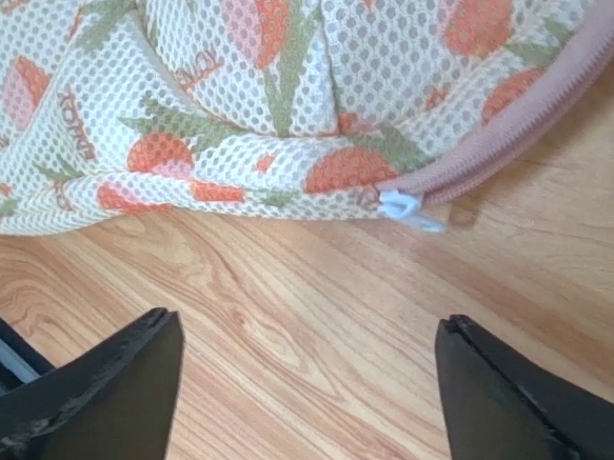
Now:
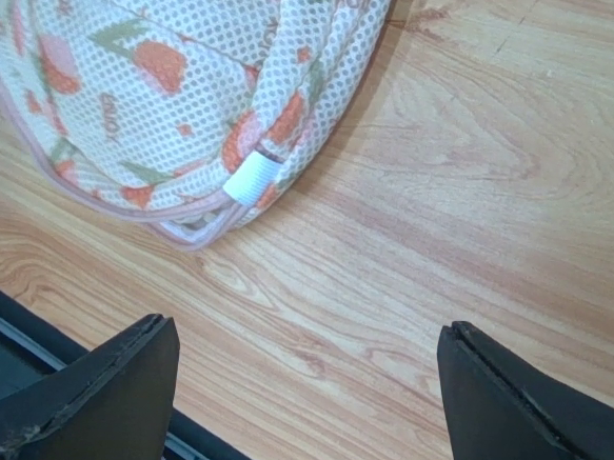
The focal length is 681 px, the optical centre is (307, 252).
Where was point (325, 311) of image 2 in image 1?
[411, 413]
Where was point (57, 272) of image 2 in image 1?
[60, 301]
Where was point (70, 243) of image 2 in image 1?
[76, 268]
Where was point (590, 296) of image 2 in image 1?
out of view
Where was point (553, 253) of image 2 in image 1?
out of view
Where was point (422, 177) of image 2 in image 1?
[580, 244]
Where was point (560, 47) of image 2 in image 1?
out of view
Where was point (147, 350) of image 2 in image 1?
on the gripper
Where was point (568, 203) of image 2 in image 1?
out of view
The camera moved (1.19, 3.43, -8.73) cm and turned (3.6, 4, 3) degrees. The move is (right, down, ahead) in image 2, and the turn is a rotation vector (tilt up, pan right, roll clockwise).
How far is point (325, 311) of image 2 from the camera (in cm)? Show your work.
Same point in image 1: (411, 413)
Lens distortion: small
Without the rotation = (411, 413) rotated by (-3.6, -4, -3) degrees = (374, 453)
Parallax in y = 453 - 311 = 142 px
Pixels from centre = 453 - 252 = 201 px
Depth = (focal length · move down - pixels from centre · move ahead) / parallax = (681 · 3.43 - 201 · (-8.73)) / 142 = (2335.83 - (-1754.73)) / 142 = 4090.56 / 142 = 28.8 cm
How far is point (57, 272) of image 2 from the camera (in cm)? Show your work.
Same point in image 1: (60, 301)
Lens distortion: small
Without the rotation = (60, 301) rotated by (-3.6, -4, -3) degrees = (7, 361)
Parallax in y = 361 - 272 = 89 px
Pixels from centre = 361 - 252 = 109 px
Depth = (focal length · move down - pixels from centre · move ahead) / parallax = (681 · 3.43 - 109 · (-8.73)) / 89 = (2335.83 - (-951.57)) / 89 = 3287.4 / 89 = 36.9 cm
